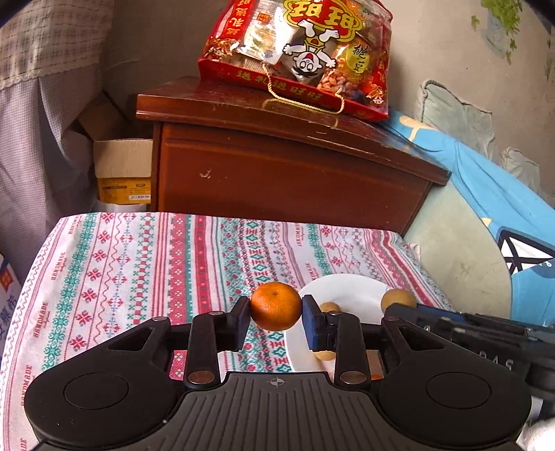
### Depth estimate for the spot at pixel 287,27, please. Report lengths in centimeters.
roughly 35.7 centimeters

### Is the spot at pixel 316,146 farther from the camera than the spot at pixel 410,134, or is it the other way around?
the spot at pixel 410,134

### Which sits in front relative to the camera, the spot at pixel 135,204 or the spot at pixel 467,303?
the spot at pixel 467,303

### What depth would a depth sensor at the camera report for the spot at pixel 212,66 in centimeters?
roughly 39.8 centimeters

### How far away does the spot at pixel 112,238 sit from the point where this was shot in centimeters?
roughly 27.1 centimeters

### what's the real distance the spot at pixel 467,303 to the spot at pixel 410,134
Report lengths in centimeters.
roughly 36.2 centimeters

